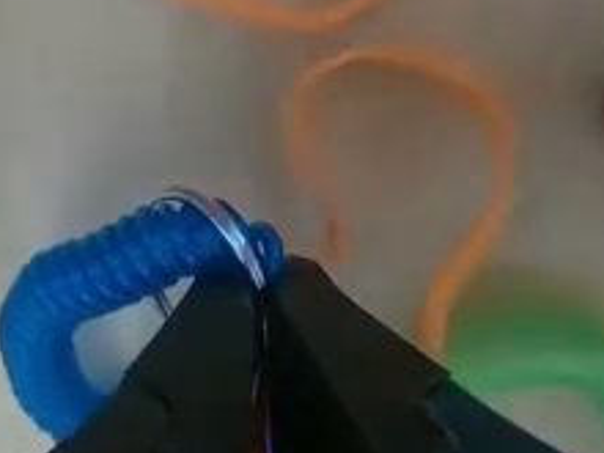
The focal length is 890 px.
Say whether the blue coil at pixel [80, 295] is located less than 5 cm from the camera that shot this. Write 1 for yes and 0 for no.
0

The point at [248, 374] and the point at [295, 273]: which is further from the camera?
point at [295, 273]

Let me know the depth of the point at [34, 319]. (Unit: centimetres) No need to be exact.
11

